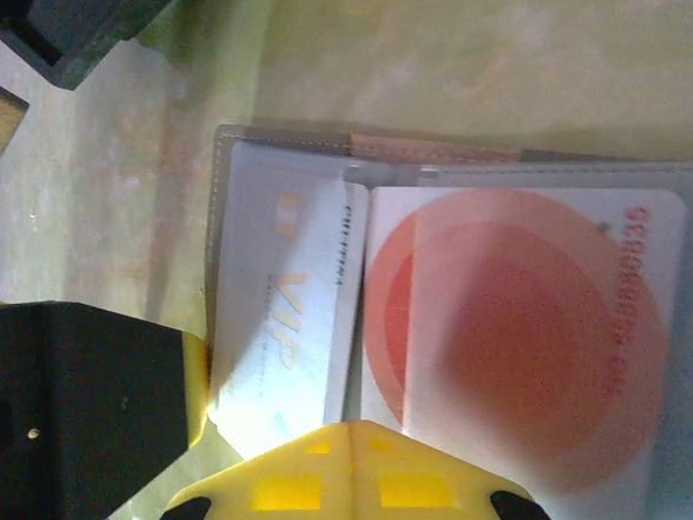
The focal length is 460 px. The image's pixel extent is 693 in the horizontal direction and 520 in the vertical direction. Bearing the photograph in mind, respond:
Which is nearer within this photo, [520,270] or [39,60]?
[520,270]

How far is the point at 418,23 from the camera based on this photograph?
0.329 feet

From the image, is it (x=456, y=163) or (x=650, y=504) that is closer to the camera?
(x=650, y=504)

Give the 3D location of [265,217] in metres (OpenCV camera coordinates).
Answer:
(-0.023, -0.012, 0.130)

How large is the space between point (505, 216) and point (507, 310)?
17 millimetres

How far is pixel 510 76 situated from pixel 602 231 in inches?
1.39

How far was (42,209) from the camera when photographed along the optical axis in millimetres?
341

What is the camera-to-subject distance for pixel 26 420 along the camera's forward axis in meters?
0.106

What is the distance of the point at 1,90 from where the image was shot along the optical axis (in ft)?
0.437

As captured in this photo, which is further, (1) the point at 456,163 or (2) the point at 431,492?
(1) the point at 456,163

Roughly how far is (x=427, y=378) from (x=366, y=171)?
0.049m

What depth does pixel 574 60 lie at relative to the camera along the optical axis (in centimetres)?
7.8

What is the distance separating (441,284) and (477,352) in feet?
0.048

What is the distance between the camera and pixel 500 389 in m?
0.082

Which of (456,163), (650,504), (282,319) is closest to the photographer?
(650,504)

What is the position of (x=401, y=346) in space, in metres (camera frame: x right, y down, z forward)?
(0.012, 0.019, 0.097)

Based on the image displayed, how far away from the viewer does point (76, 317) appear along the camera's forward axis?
0.112 m

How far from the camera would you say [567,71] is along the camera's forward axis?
79mm

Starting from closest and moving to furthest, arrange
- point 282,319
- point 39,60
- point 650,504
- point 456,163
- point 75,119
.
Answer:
1. point 650,504
2. point 456,163
3. point 282,319
4. point 39,60
5. point 75,119

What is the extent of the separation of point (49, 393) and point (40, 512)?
0.030m

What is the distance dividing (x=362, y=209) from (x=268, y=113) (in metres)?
0.056

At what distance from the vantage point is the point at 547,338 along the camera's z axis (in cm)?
7.6

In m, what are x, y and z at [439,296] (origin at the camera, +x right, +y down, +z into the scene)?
(0.018, 0.007, 0.090)
